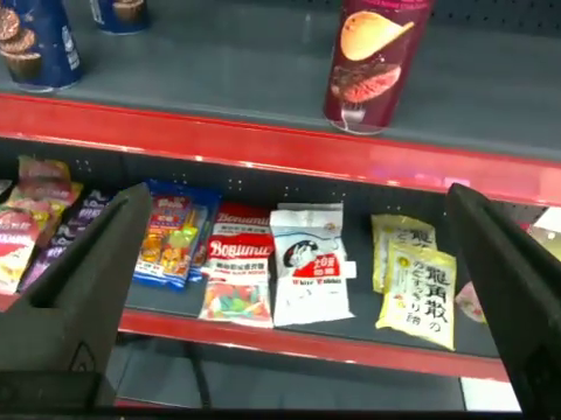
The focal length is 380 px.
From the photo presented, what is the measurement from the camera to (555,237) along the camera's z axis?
614 millimetres

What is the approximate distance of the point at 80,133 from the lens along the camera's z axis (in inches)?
14.40

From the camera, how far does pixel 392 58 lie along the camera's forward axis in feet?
0.97

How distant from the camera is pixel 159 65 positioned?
41.9 cm

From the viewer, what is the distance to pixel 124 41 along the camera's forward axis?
18.07 inches

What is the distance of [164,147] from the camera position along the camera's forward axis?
14.42 inches

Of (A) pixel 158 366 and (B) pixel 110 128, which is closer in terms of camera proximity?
(B) pixel 110 128

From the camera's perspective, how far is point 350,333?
0.67m

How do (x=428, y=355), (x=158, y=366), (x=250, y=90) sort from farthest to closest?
(x=158, y=366) → (x=428, y=355) → (x=250, y=90)

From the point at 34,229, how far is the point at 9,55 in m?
0.49

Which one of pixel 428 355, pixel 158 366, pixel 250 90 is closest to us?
pixel 250 90

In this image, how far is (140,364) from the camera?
99.0 cm

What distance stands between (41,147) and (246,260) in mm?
527

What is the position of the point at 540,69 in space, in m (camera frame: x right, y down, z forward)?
(0.326, -0.177, 0.494)

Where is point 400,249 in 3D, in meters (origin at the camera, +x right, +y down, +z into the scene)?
(0.238, 0.079, 0.773)

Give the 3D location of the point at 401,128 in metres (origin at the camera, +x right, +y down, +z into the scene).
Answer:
(0.110, -0.074, 0.355)

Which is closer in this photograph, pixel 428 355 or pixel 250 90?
pixel 250 90

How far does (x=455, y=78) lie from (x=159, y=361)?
935 millimetres

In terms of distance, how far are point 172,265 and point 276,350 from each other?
24.2 centimetres

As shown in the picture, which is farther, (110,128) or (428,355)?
(428,355)

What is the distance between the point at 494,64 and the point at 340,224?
0.38 metres

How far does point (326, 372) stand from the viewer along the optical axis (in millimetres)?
1009

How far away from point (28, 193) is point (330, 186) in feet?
2.14
